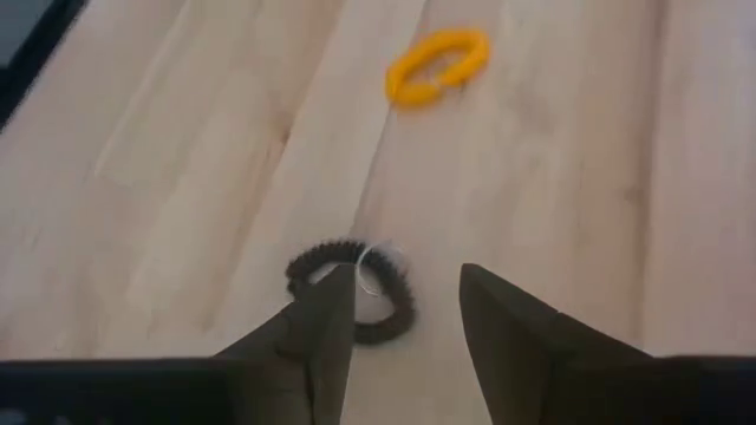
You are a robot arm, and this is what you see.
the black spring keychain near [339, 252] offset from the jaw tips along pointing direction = 0.064 m
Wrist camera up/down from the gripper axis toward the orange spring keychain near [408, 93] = Up
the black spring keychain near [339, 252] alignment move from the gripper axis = 0.027 m to the left / 0.022 m down
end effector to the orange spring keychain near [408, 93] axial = 0.112 m
